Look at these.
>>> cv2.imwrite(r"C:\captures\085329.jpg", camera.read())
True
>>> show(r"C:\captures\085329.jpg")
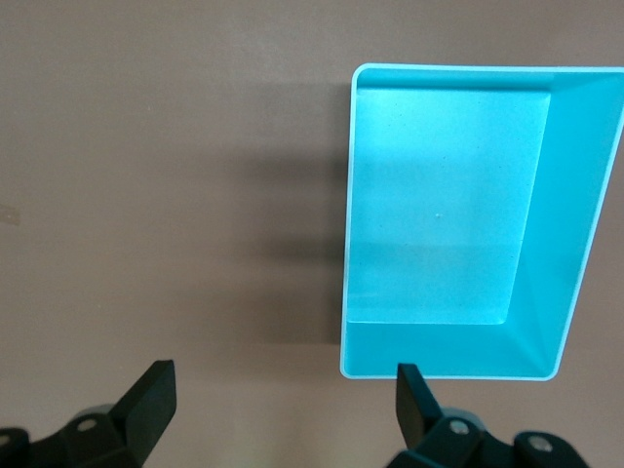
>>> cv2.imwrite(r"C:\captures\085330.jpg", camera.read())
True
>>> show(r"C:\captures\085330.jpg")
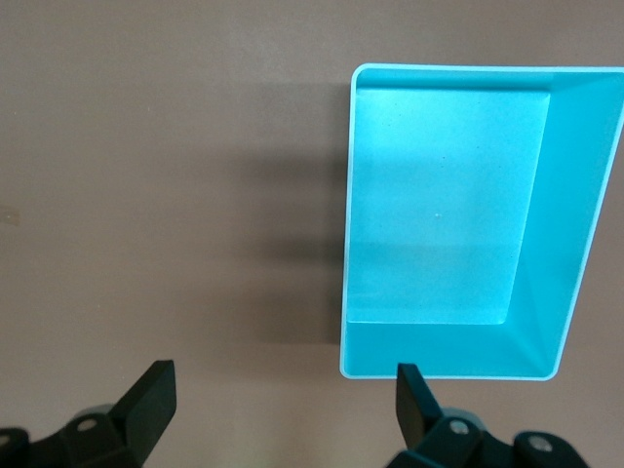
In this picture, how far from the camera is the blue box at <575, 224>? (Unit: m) Approximately 0.381 meters
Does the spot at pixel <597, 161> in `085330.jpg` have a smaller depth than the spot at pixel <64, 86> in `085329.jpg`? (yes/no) Yes
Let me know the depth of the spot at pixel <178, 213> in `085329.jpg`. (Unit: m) Approximately 0.459 meters
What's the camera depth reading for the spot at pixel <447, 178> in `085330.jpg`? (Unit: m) Approximately 0.445 meters
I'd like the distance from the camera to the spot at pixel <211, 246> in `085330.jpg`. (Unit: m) Approximately 0.472 meters
